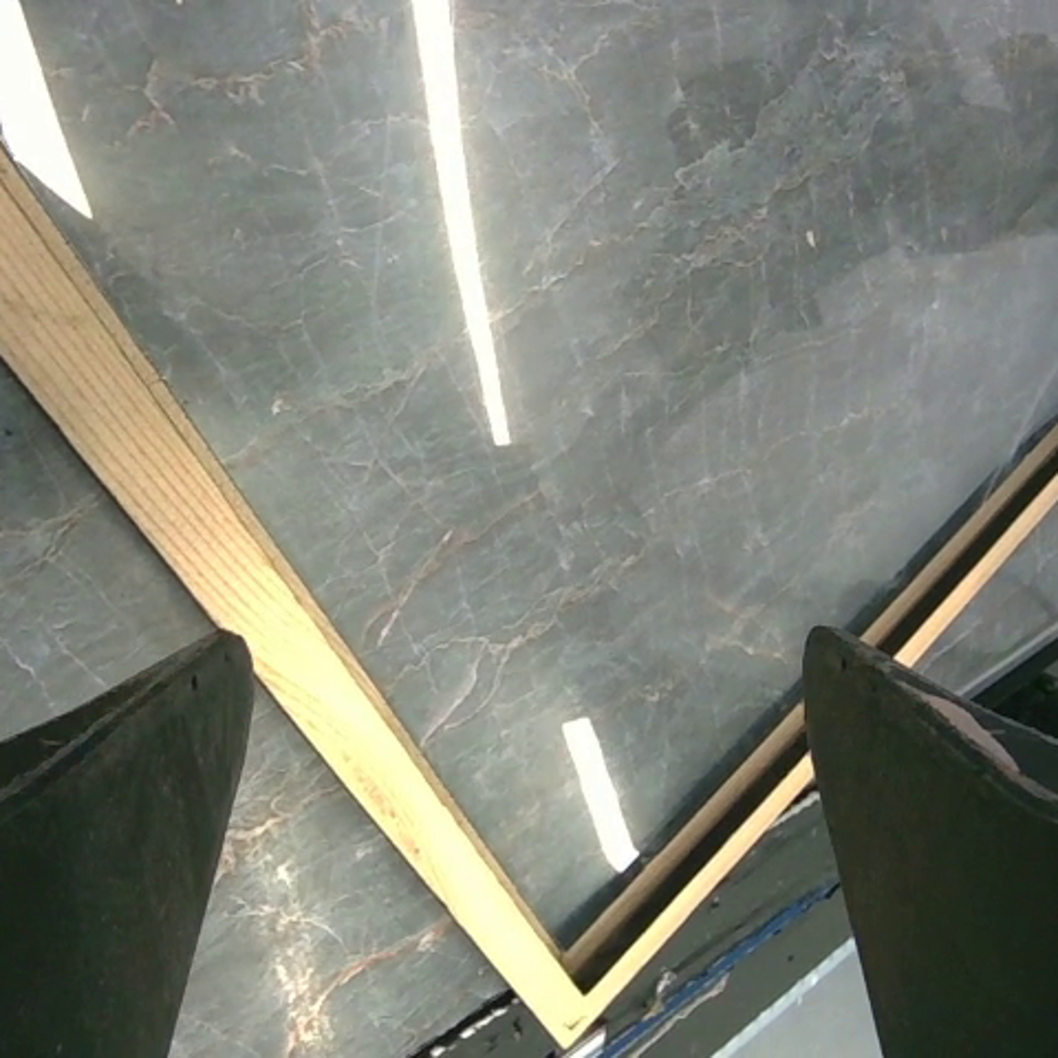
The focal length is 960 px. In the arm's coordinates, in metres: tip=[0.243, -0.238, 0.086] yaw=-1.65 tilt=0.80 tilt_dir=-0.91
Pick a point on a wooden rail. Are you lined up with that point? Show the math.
Wooden rail: pixel (137, 441)
Spot straight below the gripper: (306, 514)
Offset right in the image ~ -0.033 m
Offset up in the image ~ 0.023 m
Image right, in the arm's axes = (cos(yaw), sin(yaw)) = (cos(-1.65), sin(-1.65)) = (-0.079, -0.997)
Image up, in the arm's axes = (-sin(yaw), cos(yaw)) = (0.997, -0.079)
Move = offset right * image right + offset up * image up = -0.033 * (-0.079, -0.997) + 0.023 * (0.997, -0.079) = (0.026, 0.031) m
Target = tip + move = (0.243, -0.238) + (0.026, 0.031) = (0.269, -0.207) m
Length of the move = sqrt(0.026**2 + 0.031**2) = 0.040 m
Lined up (within 0.02 m)? 0.040 >= 0.02, so no
